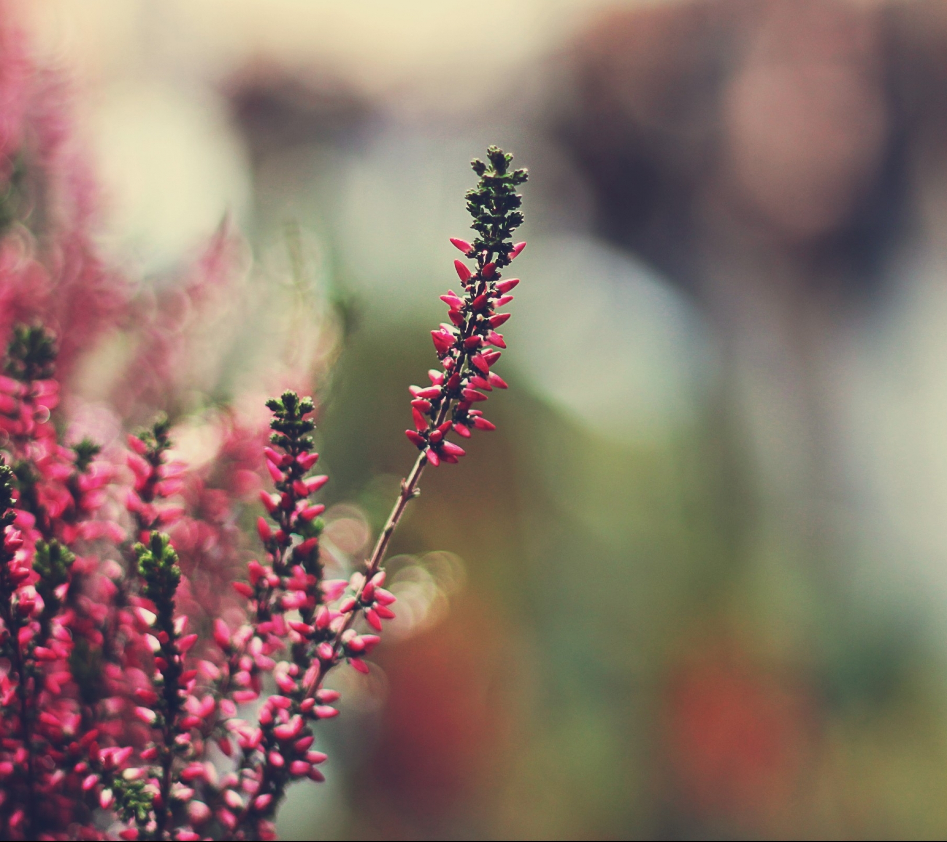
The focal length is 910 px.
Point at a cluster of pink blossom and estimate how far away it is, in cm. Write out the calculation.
Location: (472, 320)
Endpoints: (436, 465), (510, 155)
Span in the image = √((510 - 436)² + (465 - 155)²) = 319 px
Actual span ≈ 4.8 cm
Depth = focal length · actual span / span in the image = 910 · 4.8 / 319 = 13.7 cm
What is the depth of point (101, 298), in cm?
19.3
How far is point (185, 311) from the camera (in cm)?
19.9
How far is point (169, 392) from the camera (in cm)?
19.4
